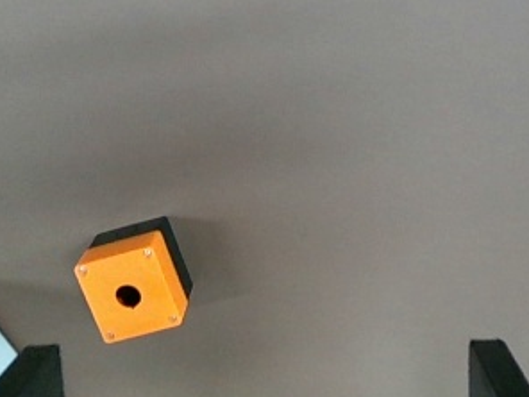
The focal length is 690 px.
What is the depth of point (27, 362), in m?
0.14
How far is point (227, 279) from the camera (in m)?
0.65
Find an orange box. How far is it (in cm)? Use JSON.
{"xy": [134, 279], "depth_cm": 58.4}
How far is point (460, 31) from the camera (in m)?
0.59
